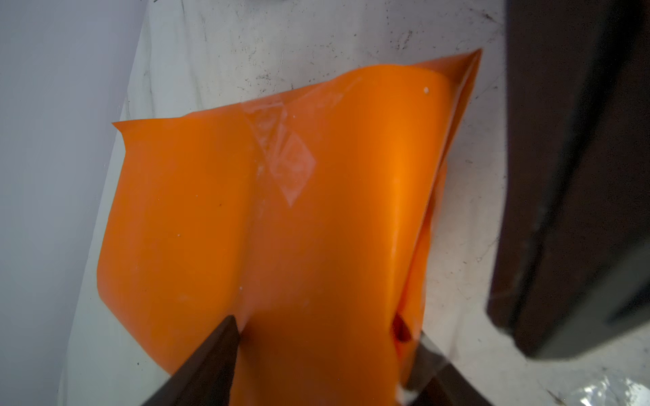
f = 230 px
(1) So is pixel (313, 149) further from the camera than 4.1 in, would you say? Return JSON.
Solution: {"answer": false}
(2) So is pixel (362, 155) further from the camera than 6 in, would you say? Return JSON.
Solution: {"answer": false}
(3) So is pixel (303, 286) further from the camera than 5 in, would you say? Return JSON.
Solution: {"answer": false}
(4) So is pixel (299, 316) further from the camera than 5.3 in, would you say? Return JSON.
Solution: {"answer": false}
